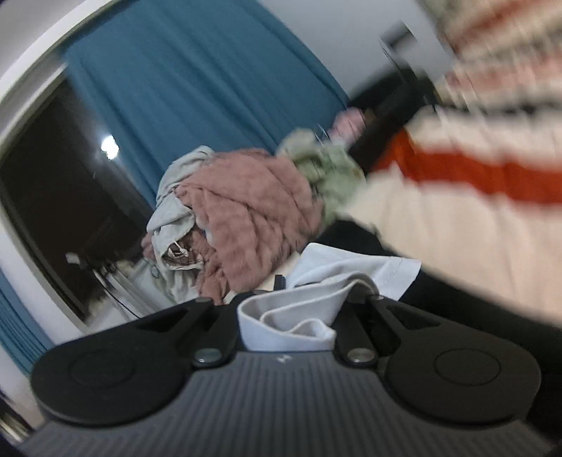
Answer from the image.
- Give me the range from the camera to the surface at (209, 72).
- 1347 mm
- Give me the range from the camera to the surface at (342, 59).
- 1432 mm
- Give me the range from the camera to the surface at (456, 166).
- 295 mm
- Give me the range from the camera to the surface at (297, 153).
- 1091 mm
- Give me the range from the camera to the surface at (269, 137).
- 1467 mm
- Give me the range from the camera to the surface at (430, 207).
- 288 mm
